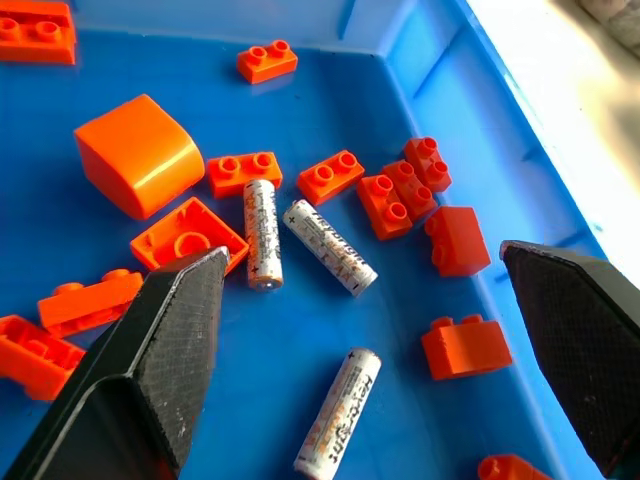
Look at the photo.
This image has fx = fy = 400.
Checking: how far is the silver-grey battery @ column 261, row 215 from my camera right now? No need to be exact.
17 cm.
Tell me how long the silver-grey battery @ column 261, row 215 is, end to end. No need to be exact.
5 cm.
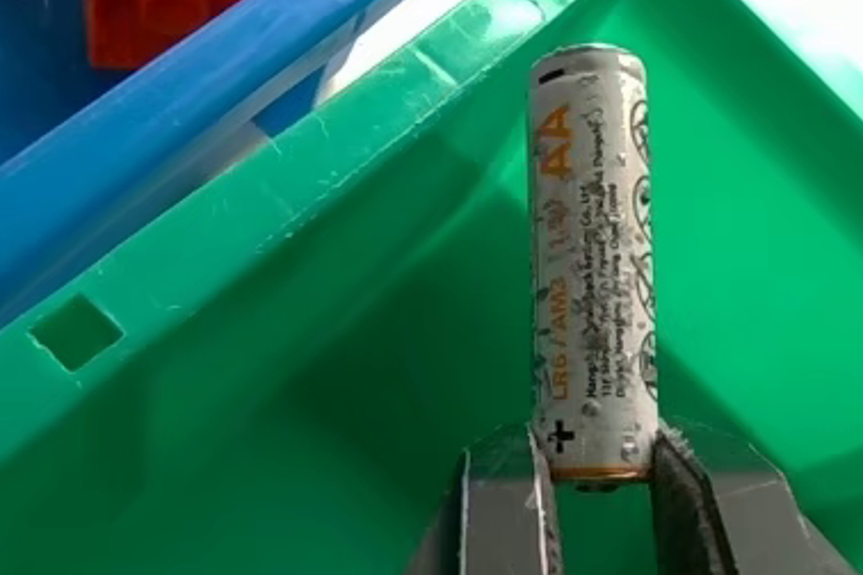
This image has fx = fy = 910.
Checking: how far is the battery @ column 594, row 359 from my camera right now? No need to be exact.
10 cm.
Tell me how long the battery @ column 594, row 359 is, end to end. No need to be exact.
5 cm.
